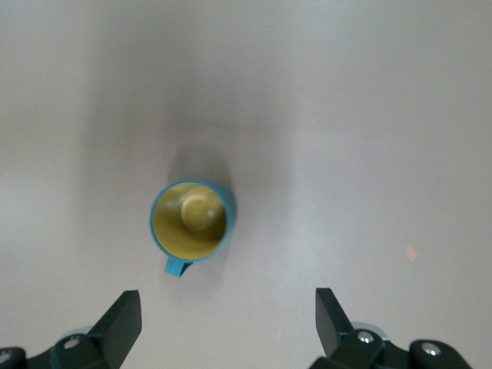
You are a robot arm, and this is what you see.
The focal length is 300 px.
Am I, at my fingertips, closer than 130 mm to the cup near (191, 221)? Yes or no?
no
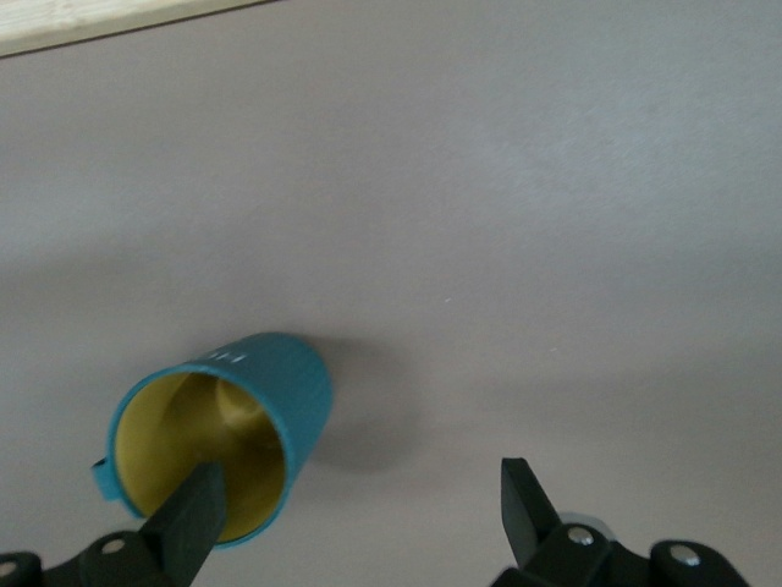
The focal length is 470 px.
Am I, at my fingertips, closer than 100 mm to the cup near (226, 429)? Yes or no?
no
